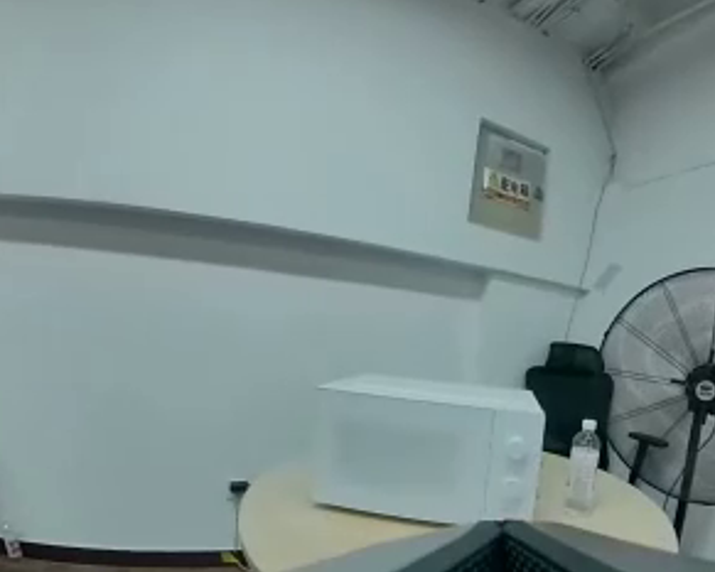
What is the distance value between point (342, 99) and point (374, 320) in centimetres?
99.4

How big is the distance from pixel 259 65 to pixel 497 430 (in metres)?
1.698

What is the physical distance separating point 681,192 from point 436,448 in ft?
5.964

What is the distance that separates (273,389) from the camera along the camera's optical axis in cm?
163.9

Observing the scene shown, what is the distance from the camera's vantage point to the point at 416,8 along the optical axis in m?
1.752

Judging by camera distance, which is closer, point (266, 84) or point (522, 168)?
point (266, 84)

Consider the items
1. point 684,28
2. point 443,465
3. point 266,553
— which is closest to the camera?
point 266,553

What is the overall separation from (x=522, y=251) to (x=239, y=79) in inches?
59.37

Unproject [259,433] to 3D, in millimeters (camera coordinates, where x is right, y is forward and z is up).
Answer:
(-452, 1606, -621)

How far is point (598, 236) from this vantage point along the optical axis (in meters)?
1.850

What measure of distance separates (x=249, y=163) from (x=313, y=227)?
361mm

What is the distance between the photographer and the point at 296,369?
1.666 m

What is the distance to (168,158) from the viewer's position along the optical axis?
149.3 centimetres

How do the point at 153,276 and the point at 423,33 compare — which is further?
the point at 423,33

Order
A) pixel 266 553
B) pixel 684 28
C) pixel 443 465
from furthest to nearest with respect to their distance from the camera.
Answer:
pixel 684 28, pixel 443 465, pixel 266 553

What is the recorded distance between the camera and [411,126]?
1.696 metres

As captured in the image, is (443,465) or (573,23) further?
(573,23)

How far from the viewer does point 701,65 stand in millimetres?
1309

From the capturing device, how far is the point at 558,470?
90.0 centimetres

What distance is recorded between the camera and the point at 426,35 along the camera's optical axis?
68.90 inches

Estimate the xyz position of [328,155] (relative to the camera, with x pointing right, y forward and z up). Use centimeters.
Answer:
(-13.7, 161.2, 54.3)

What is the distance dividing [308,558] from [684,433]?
119.5 centimetres

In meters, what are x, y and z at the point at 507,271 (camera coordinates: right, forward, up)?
(0.726, 1.745, 0.088)
